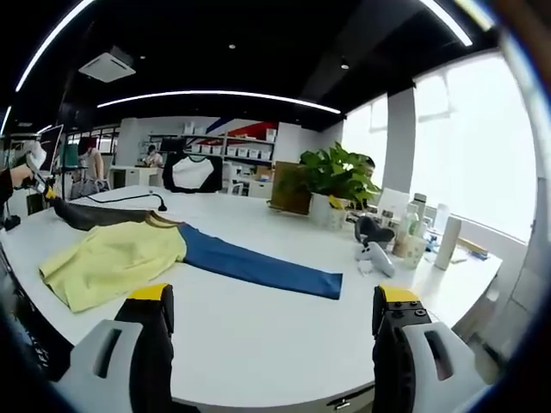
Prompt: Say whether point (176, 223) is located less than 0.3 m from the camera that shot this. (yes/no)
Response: no

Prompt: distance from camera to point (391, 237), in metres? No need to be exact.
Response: 0.48 m

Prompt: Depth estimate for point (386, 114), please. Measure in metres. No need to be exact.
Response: 2.33 m

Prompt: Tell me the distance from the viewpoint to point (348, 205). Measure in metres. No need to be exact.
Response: 0.73 m

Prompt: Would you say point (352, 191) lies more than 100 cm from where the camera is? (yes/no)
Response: no

